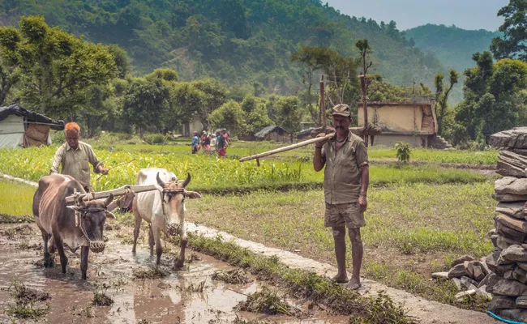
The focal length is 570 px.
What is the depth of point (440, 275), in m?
7.887
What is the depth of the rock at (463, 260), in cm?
785.2
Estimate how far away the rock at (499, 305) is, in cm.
622.9
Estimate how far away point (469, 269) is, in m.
7.398
